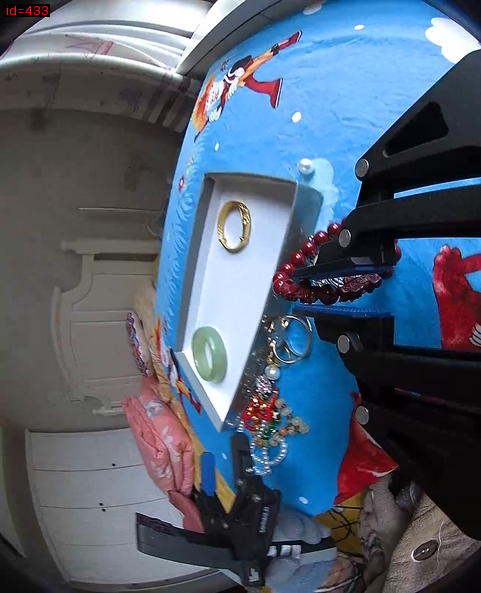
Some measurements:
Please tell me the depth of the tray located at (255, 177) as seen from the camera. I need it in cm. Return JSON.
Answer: {"value_cm": 19.0}
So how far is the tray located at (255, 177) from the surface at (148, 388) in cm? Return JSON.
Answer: {"value_cm": 142.3}
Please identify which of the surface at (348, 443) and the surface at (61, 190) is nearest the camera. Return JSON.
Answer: {"value": "surface at (348, 443)"}
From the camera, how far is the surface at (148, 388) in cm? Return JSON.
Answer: {"value_cm": 126.4}
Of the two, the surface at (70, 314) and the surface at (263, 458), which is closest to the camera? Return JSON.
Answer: {"value": "surface at (263, 458)"}
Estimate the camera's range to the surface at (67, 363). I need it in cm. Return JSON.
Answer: {"value_cm": 117.3}
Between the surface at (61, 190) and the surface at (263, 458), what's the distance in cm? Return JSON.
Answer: {"value_cm": 129.4}
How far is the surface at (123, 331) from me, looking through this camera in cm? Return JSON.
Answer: {"value_cm": 132.3}
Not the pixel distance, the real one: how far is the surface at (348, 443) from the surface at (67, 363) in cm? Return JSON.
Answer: {"value_cm": 170.7}
